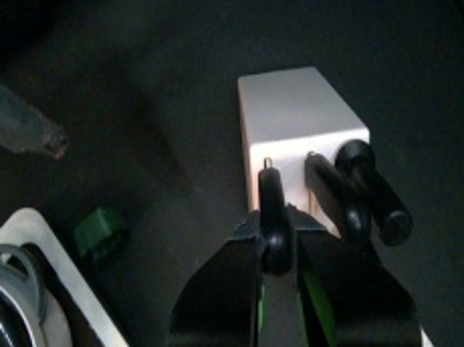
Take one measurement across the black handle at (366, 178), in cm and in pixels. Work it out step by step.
True span ~ 5.6 cm
Endpoints: (345, 144), (404, 238)
Apparent span = sqrt((404 - 345)**2 + (238 - 144)**2) = 111 px
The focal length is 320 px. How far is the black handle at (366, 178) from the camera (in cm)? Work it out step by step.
Distance from the camera = focal length * true span / apparent span = 320 * 5.6 / 111 = 16.1 cm
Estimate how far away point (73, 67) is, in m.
0.325
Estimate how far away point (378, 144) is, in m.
0.323
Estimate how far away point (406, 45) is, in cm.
33.9
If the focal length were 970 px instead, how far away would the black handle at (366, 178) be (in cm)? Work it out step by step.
Distance from the camera = focal length * true span / apparent span = 970 * 5.6 / 111 = 48.9 cm
